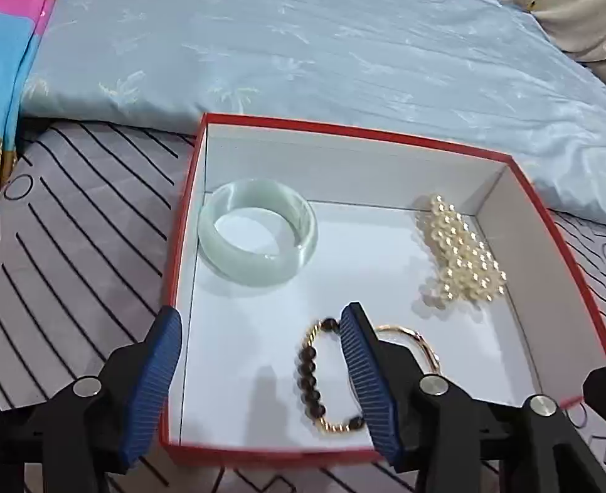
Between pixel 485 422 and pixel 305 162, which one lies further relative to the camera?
pixel 305 162

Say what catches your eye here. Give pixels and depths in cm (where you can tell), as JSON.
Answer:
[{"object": "gold ring", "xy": [419, 341]}, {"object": "light blue folded quilt", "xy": [290, 36], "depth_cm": 37.1}, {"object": "pale green bangle", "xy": [257, 232]}, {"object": "red box", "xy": [524, 251], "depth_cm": 24.6}]

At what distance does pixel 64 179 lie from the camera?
0.232m

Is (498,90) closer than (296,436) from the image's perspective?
No

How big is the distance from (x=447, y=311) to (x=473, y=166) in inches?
4.24

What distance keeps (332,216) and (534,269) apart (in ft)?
0.495

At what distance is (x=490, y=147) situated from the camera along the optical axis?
0.316m

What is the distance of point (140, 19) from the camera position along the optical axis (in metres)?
0.333

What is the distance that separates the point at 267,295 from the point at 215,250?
0.039 meters

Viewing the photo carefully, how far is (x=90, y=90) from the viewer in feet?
0.805

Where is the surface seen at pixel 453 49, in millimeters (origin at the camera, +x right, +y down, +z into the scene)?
(235, -287, 495)

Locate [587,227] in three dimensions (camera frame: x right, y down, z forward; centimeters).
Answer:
(31.8, -1.2, 34.3)

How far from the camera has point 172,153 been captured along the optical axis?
10.67 inches

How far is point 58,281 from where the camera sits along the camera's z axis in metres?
0.187

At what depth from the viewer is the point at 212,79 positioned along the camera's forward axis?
28.3cm

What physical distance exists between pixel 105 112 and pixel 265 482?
26.9 centimetres

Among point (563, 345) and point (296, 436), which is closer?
point (296, 436)

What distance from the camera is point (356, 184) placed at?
26.5cm
